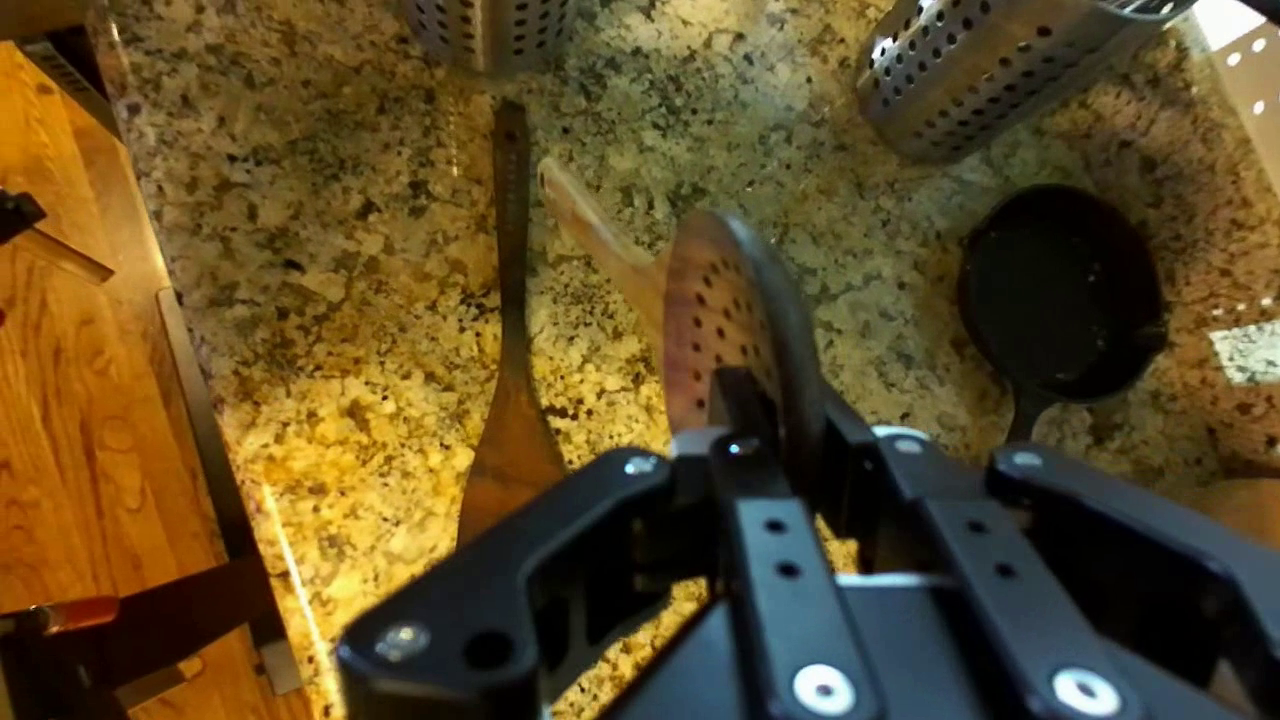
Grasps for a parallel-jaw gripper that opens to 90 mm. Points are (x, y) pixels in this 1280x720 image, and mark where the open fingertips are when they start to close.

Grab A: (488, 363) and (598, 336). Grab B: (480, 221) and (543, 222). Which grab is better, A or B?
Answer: B

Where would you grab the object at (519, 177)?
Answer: [[479, 245], [542, 248]]

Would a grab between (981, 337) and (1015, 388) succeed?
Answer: No

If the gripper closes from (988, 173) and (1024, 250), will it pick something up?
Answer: No

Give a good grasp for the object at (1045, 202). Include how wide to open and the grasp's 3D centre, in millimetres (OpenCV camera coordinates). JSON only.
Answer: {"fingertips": [[1075, 338], [1104, 425]], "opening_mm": 65, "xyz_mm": [321, 14, 529]}

